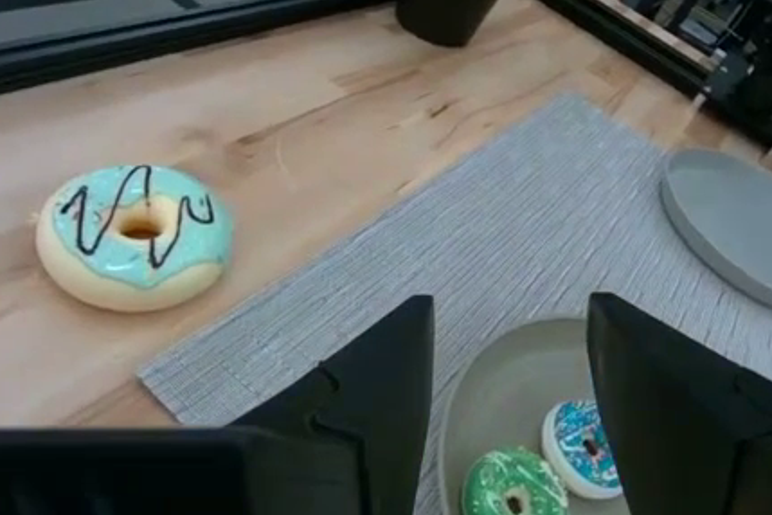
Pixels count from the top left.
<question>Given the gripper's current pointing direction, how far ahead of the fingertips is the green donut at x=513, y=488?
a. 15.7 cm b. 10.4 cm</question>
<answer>b</answer>
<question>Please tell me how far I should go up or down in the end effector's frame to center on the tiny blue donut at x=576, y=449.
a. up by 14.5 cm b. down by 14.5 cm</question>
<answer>b</answer>
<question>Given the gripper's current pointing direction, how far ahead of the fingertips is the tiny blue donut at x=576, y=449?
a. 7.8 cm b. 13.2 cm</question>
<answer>b</answer>
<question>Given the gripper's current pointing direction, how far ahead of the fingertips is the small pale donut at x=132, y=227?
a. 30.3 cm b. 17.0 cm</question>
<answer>b</answer>
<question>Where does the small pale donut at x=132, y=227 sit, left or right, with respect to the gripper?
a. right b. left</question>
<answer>b</answer>
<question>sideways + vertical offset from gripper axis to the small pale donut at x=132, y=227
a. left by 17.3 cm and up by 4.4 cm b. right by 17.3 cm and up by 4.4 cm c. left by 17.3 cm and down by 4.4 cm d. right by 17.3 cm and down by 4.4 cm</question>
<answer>c</answer>
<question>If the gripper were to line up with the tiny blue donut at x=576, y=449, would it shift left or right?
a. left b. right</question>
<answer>b</answer>
